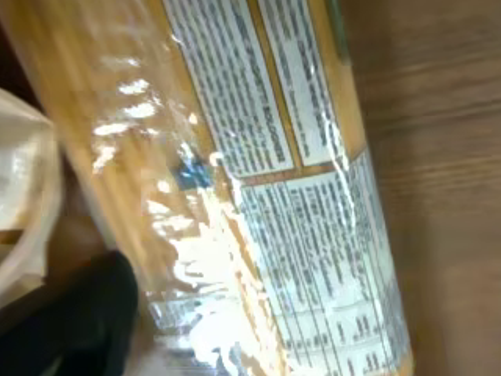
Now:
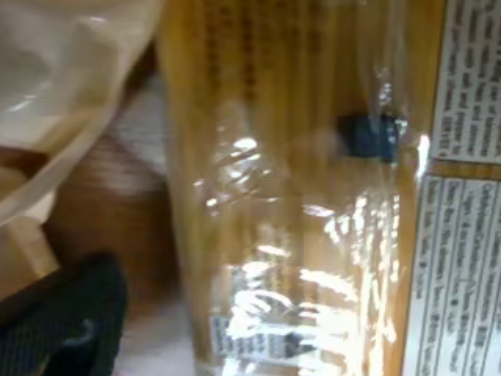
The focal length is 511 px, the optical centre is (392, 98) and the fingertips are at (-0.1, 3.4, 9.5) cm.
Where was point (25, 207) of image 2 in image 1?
[25, 266]
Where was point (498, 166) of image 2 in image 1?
[268, 175]
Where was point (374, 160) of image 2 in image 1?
[199, 188]
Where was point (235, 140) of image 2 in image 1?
[124, 194]
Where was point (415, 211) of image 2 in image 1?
[235, 210]
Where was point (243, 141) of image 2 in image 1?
[129, 194]
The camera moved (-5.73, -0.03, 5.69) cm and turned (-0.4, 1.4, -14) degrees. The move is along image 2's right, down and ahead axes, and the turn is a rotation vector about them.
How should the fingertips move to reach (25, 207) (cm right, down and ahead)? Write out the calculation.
Match in image 1: (25, 266)
Lens distortion: too large to triangulate
Depth ≈ 9.9 cm
Right of the camera = (x - centre x) · depth / focal length = (25 - 392) · 9.9 / 511 = -7.1 cm
Down from the camera = (y - centre y) · depth / focal length = (207 - 98) · 9.9 / 511 = 2.1 cm
From the fingertips = (right, down, depth) - fingertips = (-7.1, 2.1, 9.9) - (-0.1, 3.4, 9.5) = (-7.0, -1.3, 0.4) cm
Would the fingertips close on that exact spot? no
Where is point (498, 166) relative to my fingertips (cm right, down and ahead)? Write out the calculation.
Match in image 1: (268, 175)
Lens distortion: small
With the camera's turn undone = (268, 175) rotated by (0.4, -1.4, 14) degrees = (240, 138)
Parallax in x = 240 - 498 = -258 px
Pixels from centre = 240 - 392 = -152 px
Depth = (focal length · move right - pixels from centre · move ahead) / parallax = (511 · (-5.73) - (-152) · 5.69) / (-258) = (-2928.03 - (-864.88)) / (-258) = -2063.15 / (-258) = 8.0 cm
Right of the camera = (x - centre x) · depth / focal length = (498 - 392) · 8.0 / 511 = 1.7 cm
Down from the camera = (y - centre y) · depth / focal length = (166 - 98) · 8.0 / 511 = 1.1 cm
From the fingertips = (right, down, depth) - fingertips = (1.7, 1.1, 8.0) - (-0.1, 3.4, 9.5) = (1.8, -2.3, -1.5) cm
Would the fingertips close on that exact spot? no
